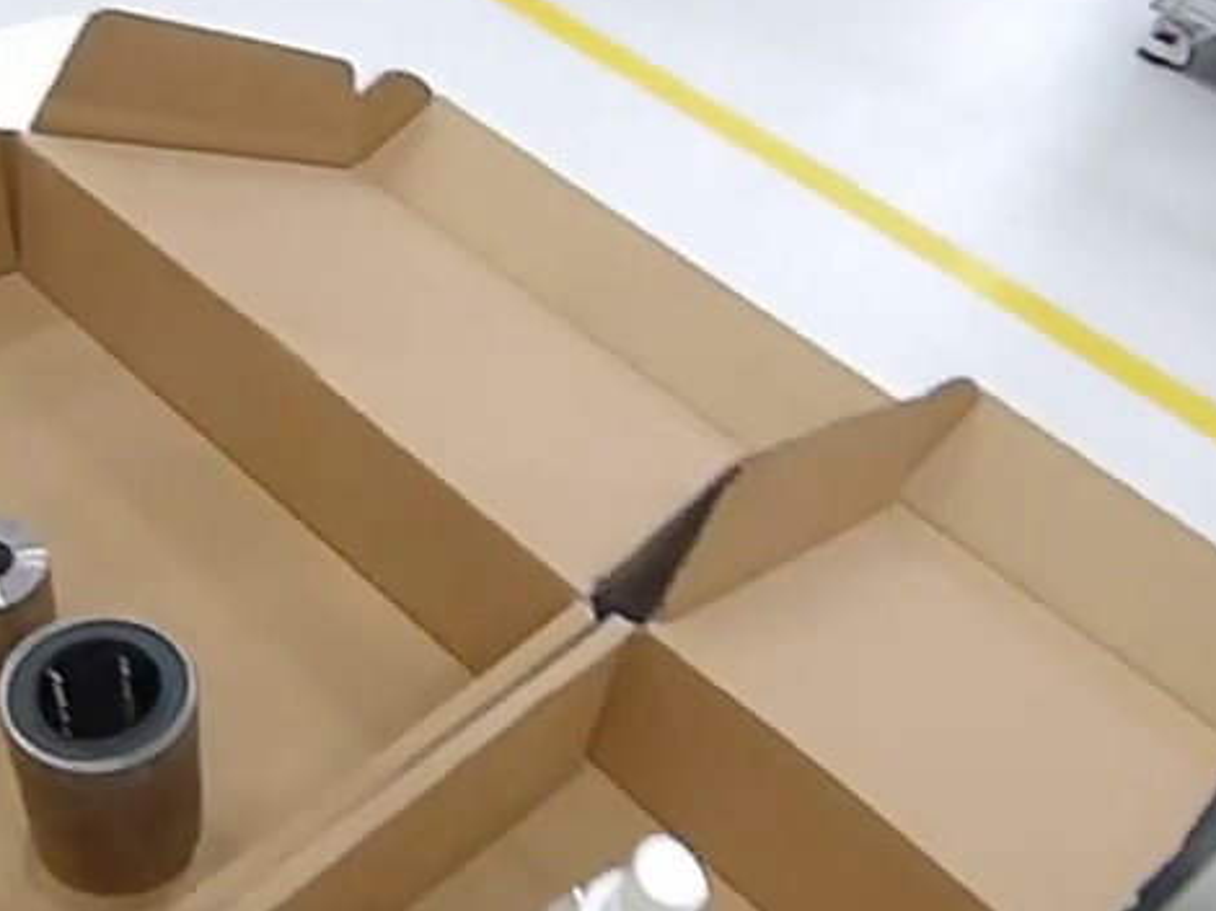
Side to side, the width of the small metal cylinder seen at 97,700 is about 4.6 cm.
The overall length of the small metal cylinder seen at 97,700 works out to 8.1 cm.
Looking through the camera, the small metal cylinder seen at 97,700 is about 34.6 cm away.
